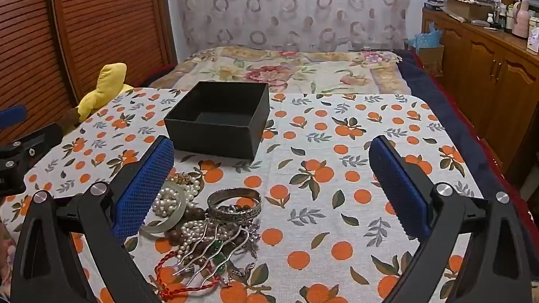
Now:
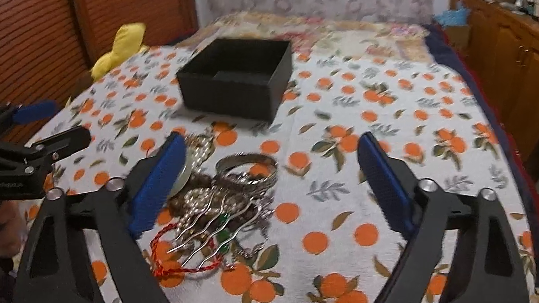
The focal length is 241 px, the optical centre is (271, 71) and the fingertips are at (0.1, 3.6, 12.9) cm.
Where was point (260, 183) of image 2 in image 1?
[246, 213]
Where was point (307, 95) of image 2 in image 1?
[283, 133]
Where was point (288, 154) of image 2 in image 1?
[269, 187]
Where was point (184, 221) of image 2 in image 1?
[183, 249]
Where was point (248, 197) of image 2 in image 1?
[237, 225]
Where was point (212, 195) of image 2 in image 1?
[205, 225]
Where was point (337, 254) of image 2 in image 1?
[317, 268]
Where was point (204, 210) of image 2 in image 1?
[200, 238]
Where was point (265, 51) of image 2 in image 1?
[244, 94]
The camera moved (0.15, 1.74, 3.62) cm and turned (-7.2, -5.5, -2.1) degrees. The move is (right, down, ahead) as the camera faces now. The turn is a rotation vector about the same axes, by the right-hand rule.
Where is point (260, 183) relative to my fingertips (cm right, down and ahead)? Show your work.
Same point in image 1: (246, 213)
Lens distortion: too large to triangulate
Depth by eye ~ 18.0 cm
Right of the camera ~ -0.9 cm
Down from the camera ~ 9.0 cm
Offset = (right, down, depth) - fingertips = (-0.9, 9.0, 18.0) - (0.1, 3.6, 12.9) = (-1.0, 5.4, 5.1) cm
Between the fingers? no
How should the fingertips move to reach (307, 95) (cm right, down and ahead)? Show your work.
Same point in image 1: (283, 133)
Lens distortion: small
Corrected for the turn = (283, 133) rotated by (7.2, 5.5, 2.1) degrees = (304, 103)
Shift in y = 103 - 95 = 8 px, too small to triangulate
Depth by eye ~ 33.2 cm
Right of the camera = (x - centre x) * depth / focal length = (307 - 271) * 33.2 / 241 = 5.0 cm
Down from the camera = (y - centre y) * depth / focal length = (95 - 71) * 33.2 / 241 = 3.3 cm
Offset = (right, down, depth) - fingertips = (5.0, 3.3, 33.2) - (0.1, 3.6, 12.9) = (4.9, -0.3, 20.3) cm
Between the fingers? no
